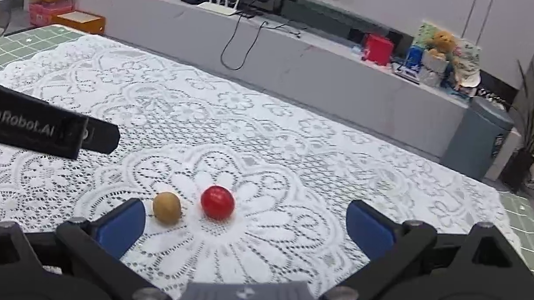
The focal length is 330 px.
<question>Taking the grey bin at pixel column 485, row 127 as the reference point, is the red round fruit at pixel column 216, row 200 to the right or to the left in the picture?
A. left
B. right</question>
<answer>A</answer>
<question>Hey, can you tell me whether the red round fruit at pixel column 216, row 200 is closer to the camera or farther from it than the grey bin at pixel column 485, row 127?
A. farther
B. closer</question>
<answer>B</answer>
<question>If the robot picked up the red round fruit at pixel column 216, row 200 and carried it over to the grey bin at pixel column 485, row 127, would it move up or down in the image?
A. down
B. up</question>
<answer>B</answer>
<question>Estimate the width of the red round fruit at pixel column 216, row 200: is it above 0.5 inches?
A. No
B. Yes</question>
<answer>B</answer>
